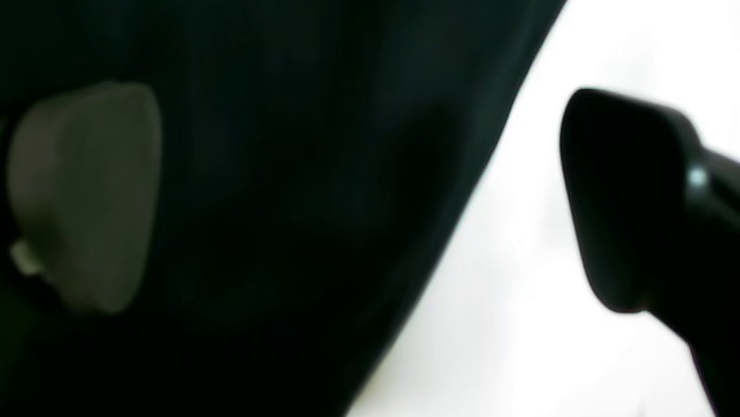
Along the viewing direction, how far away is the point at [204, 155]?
~12.6 cm

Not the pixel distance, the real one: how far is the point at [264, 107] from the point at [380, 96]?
~2.9 cm

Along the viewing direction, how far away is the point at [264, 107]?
~12.8 cm

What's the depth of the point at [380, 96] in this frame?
~13.4 cm

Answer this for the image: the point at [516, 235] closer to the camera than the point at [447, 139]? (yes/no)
no

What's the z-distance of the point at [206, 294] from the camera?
~13.3 cm

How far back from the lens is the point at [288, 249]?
~13.6 cm

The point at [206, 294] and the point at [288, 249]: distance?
~2.3 cm

